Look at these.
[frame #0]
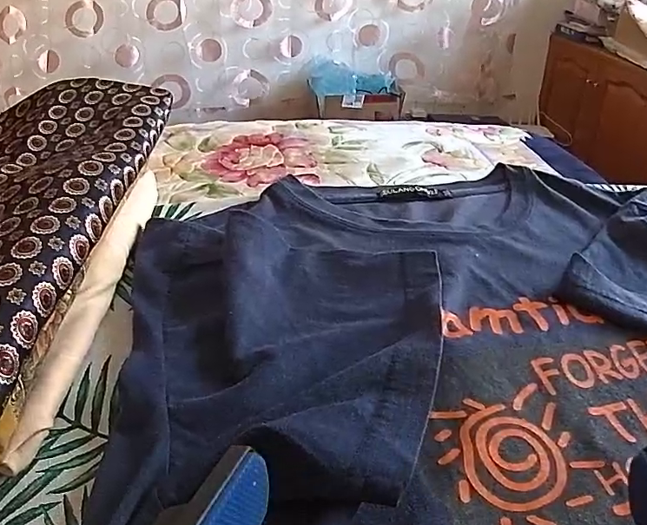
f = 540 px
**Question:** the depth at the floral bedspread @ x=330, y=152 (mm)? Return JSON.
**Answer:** {"value_mm": 1252}

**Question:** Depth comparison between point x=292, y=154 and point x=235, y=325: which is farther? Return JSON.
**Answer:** {"value": "point x=292, y=154"}

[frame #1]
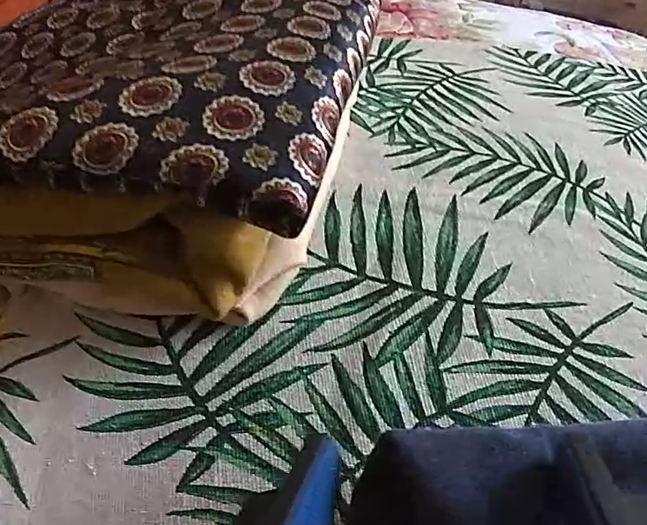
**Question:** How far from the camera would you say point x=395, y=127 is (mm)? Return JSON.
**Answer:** {"value_mm": 263}

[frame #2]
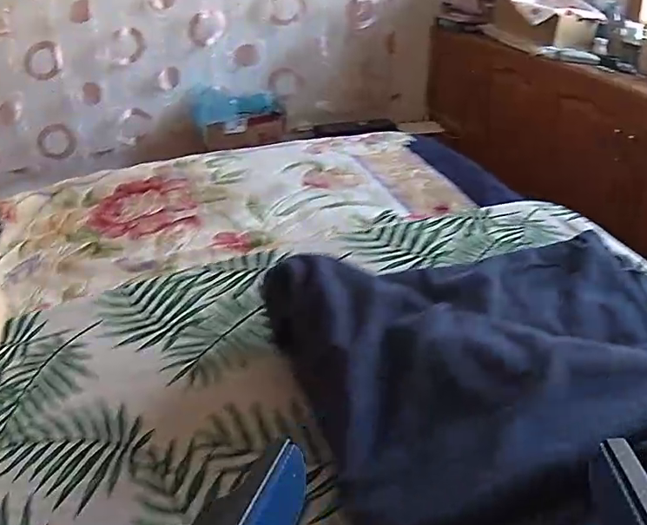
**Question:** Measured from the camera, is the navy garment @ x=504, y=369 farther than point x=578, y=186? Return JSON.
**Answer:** {"value": false}

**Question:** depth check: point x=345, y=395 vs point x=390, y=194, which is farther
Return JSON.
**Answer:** {"value": "point x=390, y=194"}

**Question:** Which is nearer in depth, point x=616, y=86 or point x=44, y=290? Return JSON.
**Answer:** {"value": "point x=44, y=290"}

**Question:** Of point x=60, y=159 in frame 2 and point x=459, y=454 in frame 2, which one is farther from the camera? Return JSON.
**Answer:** {"value": "point x=60, y=159 in frame 2"}

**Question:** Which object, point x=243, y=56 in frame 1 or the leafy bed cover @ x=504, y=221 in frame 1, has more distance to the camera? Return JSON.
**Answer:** {"value": "leafy bed cover @ x=504, y=221 in frame 1"}

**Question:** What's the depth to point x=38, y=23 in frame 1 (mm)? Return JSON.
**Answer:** {"value_mm": 199}

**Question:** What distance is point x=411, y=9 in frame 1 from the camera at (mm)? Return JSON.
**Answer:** {"value_mm": 1162}

